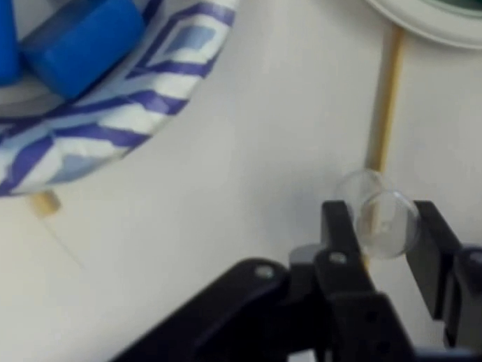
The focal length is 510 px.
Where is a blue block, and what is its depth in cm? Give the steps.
Pixel: (92, 33)
Endpoints: (39, 77), (131, 0)
Span in pixels = √((131 − 39)² + (77 − 0)²) = 120 px
Actual span ≈ 3.4 cm
Depth = focal length × actual span / span in pixels = 510 × 3.4 / 120 = 14.4 cm
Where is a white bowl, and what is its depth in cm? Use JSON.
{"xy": [439, 14], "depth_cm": 18.9}
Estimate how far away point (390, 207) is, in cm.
16.1
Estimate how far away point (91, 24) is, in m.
0.14
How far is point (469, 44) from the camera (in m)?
0.20
